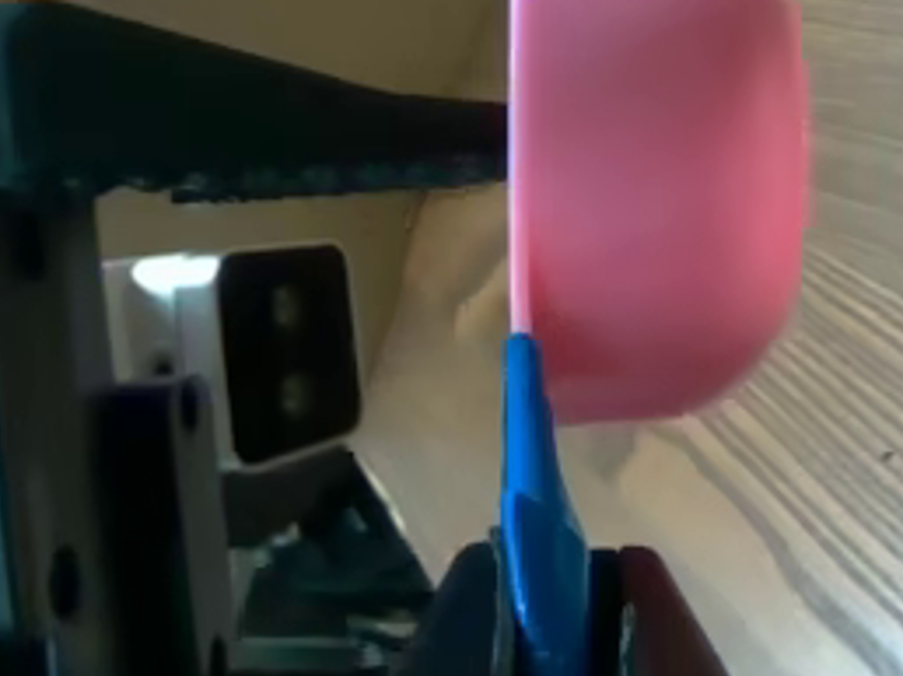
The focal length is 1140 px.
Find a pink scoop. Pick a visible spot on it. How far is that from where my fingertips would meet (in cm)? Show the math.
Where the fingertips would meet: pixel (563, 601), depth ≈ 9.5 cm
Pink scoop: pixel (659, 96), depth ≈ 12.4 cm
Ahead = object depth − fingertip depth = 12.4 − 9.5 = 2.9 cm
Right of the fingertips ≈ 1.0 cm
Down from the fingertips ≈ -4.4 cm
Total distance = √(ahead² + right² + down²) = √(2.9² + 1.0² + (-4.4)²) = 5.4 cm
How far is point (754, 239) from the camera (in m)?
0.127
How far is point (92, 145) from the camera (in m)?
0.123
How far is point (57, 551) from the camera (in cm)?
13.7
